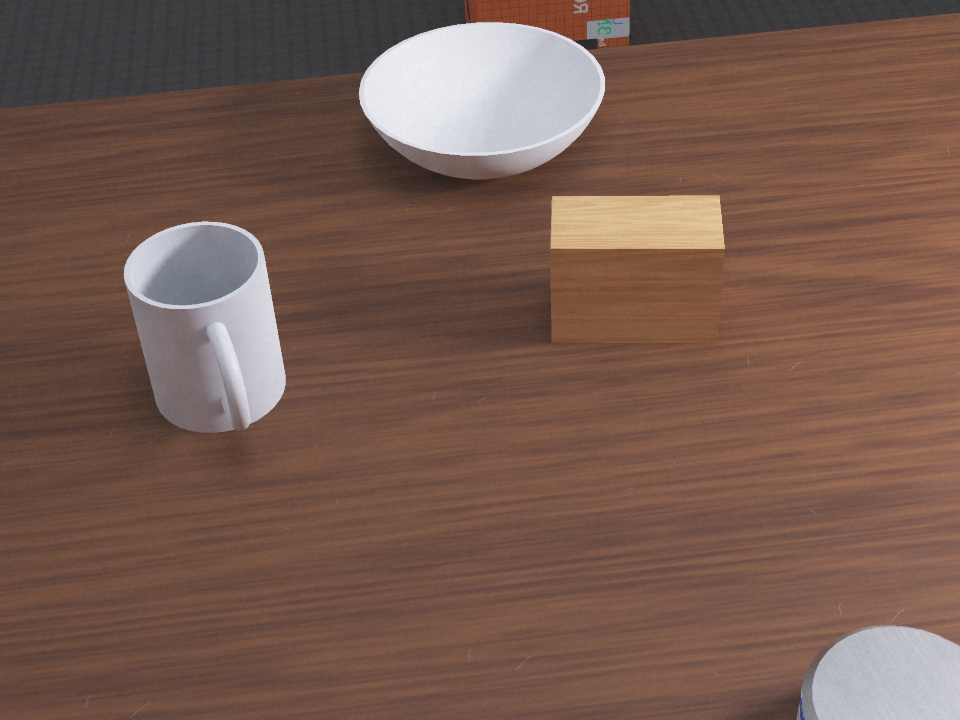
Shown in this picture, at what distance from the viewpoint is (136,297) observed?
30.48 inches

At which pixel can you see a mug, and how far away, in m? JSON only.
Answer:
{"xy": [207, 329], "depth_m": 0.774}

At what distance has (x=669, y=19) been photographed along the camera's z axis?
275.3 centimetres

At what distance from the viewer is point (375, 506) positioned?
0.779m

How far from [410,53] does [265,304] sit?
29.8cm

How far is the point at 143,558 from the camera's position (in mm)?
759

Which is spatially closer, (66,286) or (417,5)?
(66,286)

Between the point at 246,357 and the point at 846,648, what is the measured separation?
0.337 metres

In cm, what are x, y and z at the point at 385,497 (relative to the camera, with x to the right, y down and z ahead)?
(-4.8, 7.0, 78.3)

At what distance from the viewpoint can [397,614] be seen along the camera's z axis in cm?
72.7

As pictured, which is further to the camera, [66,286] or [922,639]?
[66,286]

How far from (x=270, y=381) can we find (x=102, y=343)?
121mm

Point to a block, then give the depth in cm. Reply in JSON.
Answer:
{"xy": [636, 269], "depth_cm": 82.6}

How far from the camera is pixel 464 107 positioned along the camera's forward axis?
3.411 ft

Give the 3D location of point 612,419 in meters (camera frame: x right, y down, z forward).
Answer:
(0.071, 0.032, 0.818)

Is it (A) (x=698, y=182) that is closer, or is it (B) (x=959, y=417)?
(B) (x=959, y=417)

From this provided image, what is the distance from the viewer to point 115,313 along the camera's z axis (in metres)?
0.901

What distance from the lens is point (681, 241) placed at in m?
0.819

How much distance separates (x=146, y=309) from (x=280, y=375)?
0.304 feet
